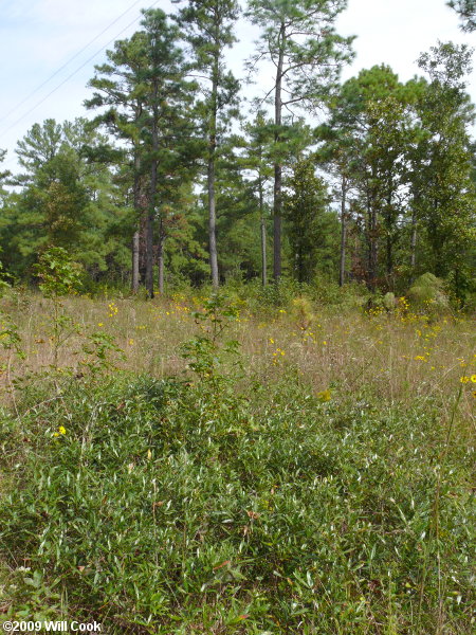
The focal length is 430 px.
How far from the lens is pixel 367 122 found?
13781mm

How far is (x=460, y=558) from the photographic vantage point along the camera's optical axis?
194cm

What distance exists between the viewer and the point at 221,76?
15.6 metres

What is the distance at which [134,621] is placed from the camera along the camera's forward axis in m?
1.68

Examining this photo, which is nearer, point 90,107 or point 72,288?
point 72,288

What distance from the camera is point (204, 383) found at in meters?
3.25

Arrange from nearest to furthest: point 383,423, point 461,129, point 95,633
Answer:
point 95,633
point 383,423
point 461,129

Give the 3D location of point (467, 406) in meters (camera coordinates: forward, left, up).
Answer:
(3.66, -1.94, -0.76)

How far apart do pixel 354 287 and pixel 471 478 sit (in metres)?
13.6

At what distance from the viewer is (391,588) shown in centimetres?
186

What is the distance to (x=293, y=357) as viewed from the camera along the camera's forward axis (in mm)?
4805

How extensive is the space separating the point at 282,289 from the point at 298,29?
340 inches

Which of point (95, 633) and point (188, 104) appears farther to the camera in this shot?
point (188, 104)

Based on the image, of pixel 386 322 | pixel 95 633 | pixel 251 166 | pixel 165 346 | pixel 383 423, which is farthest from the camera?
pixel 251 166

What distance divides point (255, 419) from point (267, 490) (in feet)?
2.70

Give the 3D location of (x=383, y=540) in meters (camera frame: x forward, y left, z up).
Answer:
(2.06, -0.69, -1.06)

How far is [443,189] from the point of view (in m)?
12.1

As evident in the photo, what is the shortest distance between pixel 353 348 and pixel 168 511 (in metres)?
3.52

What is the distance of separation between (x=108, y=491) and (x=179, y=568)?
55 centimetres

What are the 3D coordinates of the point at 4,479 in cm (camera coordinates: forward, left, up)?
(252, 136, -95)

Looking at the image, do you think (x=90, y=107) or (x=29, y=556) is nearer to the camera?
(x=29, y=556)

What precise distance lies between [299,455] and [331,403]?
0.89m

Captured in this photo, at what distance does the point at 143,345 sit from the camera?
5.56 m
